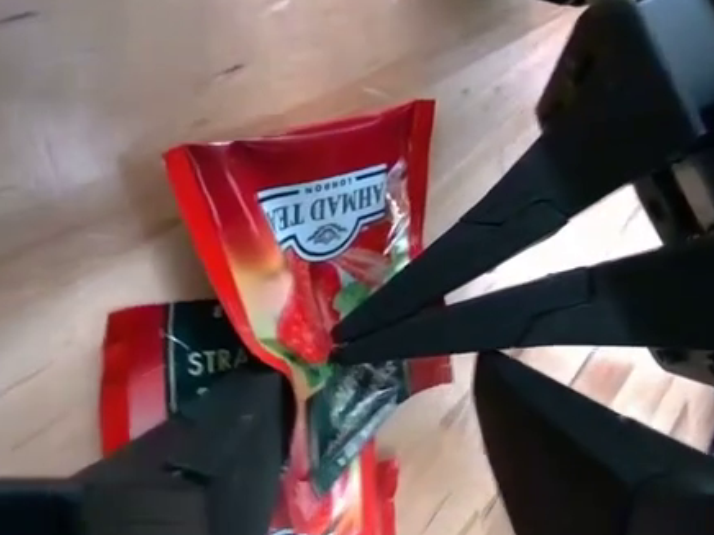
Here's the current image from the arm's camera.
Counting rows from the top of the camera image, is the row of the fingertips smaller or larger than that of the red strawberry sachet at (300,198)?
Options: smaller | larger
larger
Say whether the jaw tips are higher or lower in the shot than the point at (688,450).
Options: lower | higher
higher
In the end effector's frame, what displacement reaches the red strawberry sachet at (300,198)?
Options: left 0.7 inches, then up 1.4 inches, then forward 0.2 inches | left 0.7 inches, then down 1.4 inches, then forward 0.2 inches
left 0.7 inches, then up 1.4 inches, then forward 0.2 inches
